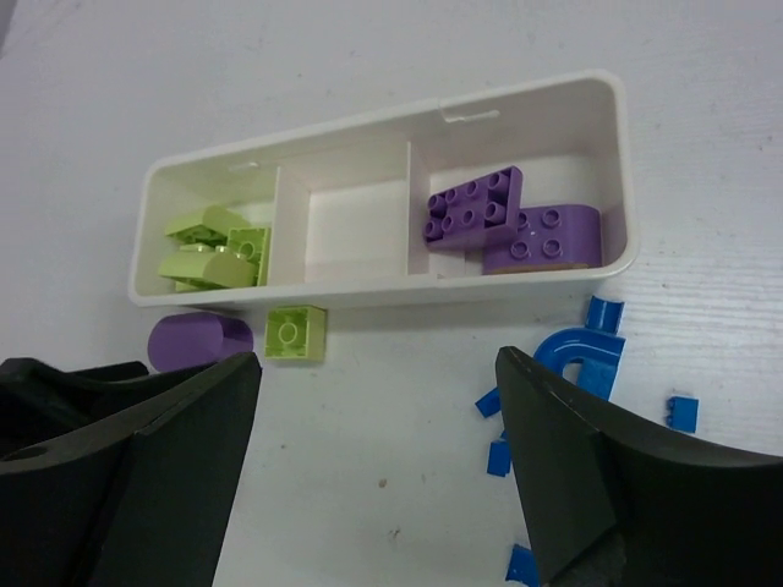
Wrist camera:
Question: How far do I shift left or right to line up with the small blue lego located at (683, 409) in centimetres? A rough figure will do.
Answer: 14cm to the right.

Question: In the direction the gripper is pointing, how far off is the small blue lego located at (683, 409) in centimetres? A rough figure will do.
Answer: Around 2cm.

